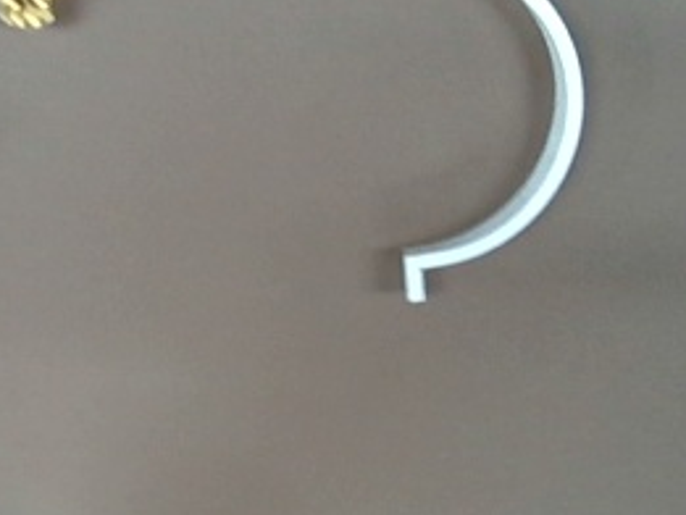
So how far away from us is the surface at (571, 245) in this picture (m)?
Approx. 0.563 metres
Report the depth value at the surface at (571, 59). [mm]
Approx. 506 millimetres
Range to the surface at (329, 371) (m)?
Approx. 0.585 metres
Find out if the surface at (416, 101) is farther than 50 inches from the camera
No
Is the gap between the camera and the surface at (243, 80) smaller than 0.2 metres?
No
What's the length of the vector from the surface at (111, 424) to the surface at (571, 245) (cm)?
Approx. 28.0 centimetres
